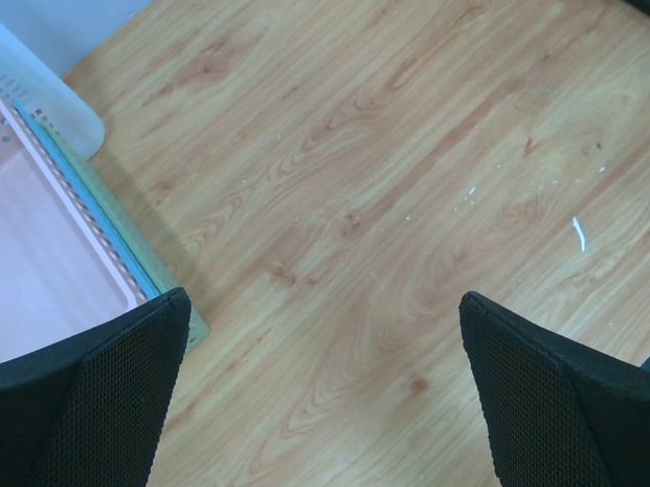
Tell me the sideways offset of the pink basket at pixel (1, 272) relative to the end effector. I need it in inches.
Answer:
left: 12.5 inches
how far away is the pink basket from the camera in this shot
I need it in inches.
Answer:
17.2 inches
